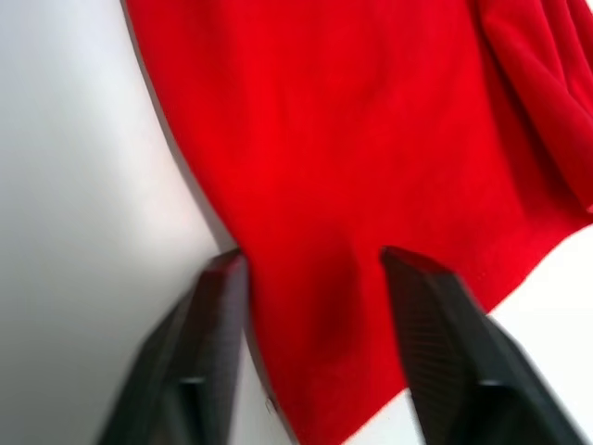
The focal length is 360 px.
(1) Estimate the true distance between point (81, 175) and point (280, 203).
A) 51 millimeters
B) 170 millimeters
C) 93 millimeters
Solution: A
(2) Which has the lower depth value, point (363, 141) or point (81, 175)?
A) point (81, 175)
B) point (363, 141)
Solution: A
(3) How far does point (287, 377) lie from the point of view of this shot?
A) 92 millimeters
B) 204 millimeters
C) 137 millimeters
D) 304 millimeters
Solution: A
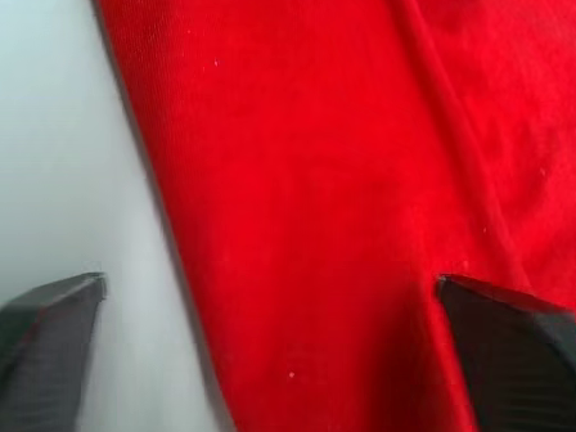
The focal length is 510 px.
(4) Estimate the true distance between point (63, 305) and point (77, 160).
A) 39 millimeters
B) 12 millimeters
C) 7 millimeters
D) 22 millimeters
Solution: A
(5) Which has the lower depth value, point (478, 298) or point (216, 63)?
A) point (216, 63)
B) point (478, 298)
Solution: B
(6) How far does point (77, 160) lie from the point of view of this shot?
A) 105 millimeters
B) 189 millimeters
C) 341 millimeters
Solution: A
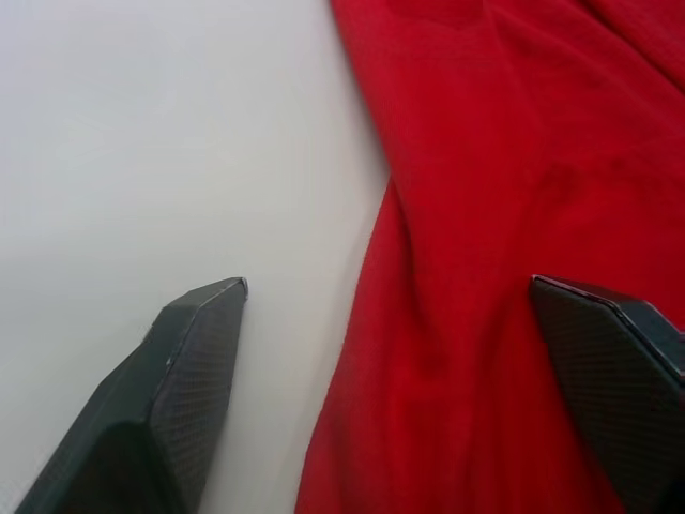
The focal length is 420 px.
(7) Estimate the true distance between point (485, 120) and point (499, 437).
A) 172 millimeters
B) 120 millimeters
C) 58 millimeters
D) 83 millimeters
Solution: D
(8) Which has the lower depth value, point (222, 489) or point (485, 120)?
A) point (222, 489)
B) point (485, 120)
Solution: A
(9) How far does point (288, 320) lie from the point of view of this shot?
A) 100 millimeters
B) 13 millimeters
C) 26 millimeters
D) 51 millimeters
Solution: A
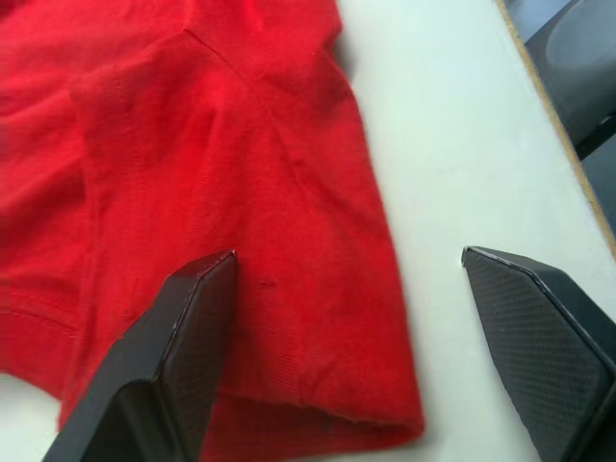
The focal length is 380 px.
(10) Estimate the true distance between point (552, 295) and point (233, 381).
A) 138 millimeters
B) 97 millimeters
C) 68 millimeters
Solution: C
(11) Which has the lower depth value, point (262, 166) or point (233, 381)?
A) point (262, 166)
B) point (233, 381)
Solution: B
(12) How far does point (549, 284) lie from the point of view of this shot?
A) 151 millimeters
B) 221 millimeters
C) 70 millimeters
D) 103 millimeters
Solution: C
